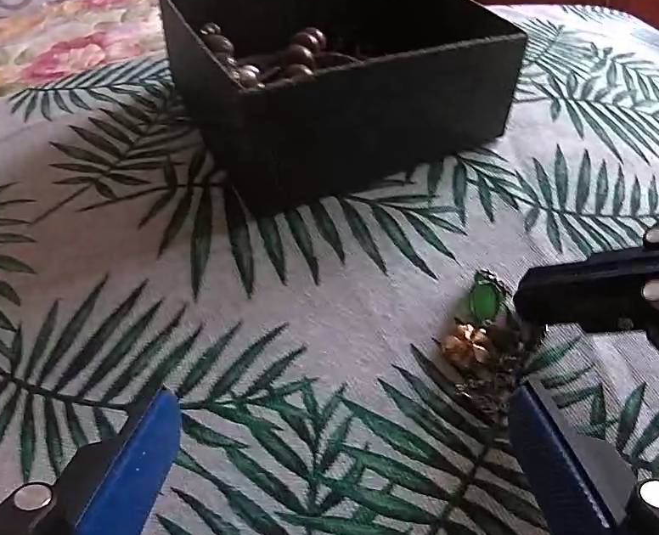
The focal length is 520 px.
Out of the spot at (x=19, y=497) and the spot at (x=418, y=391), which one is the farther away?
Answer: The spot at (x=418, y=391)
